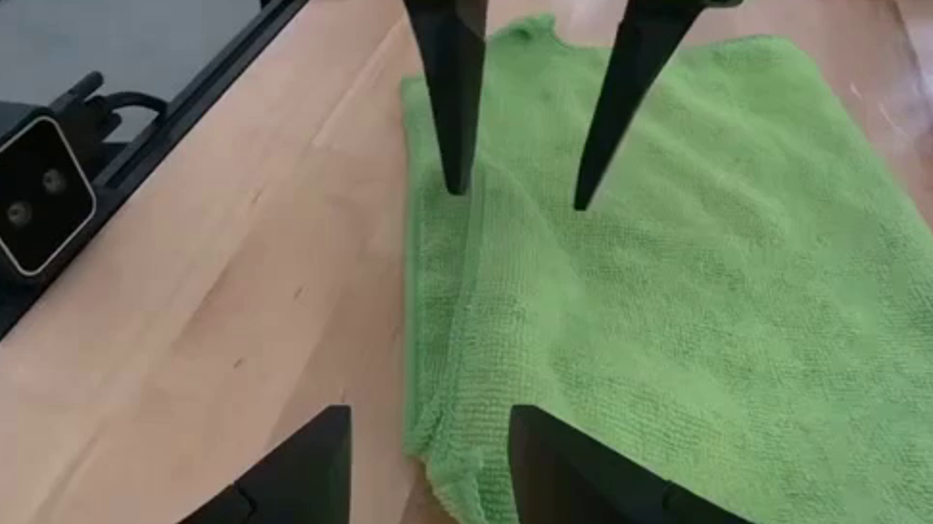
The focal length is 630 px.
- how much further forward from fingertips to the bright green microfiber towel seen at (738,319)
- approximately 10.5 centimeters
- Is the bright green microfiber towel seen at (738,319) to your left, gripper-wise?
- no
